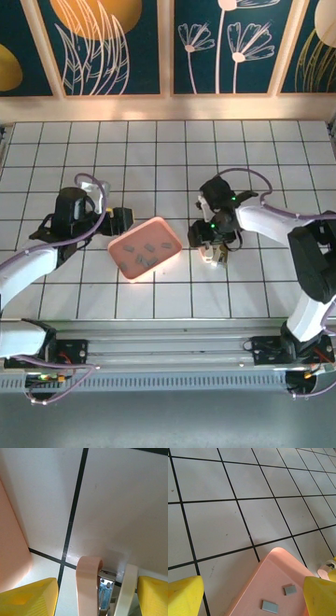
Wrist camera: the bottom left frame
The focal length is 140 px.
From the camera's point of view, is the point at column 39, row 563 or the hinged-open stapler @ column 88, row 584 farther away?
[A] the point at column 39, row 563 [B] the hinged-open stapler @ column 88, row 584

[A]

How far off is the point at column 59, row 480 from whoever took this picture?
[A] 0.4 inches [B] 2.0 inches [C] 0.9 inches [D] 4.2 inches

[D]

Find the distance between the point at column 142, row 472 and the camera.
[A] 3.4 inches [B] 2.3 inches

[A]

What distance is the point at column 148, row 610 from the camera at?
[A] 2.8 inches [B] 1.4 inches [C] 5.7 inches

[A]

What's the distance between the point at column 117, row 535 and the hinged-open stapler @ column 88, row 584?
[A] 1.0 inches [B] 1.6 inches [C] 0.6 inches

[B]

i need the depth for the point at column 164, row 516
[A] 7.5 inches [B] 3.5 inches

[B]

